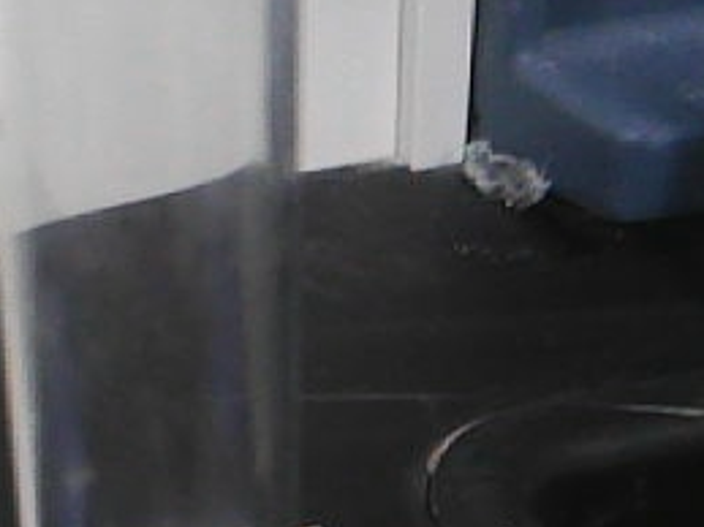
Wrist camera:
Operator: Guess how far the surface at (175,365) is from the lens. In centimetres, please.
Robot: 8 centimetres.
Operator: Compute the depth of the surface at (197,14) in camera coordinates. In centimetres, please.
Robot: 8 centimetres.
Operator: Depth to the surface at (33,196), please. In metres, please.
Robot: 0.08 metres.
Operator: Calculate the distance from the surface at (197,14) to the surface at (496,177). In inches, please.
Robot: 18 inches.
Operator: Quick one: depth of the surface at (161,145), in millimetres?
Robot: 79 millimetres.
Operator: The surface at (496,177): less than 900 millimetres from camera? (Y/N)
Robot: Y.
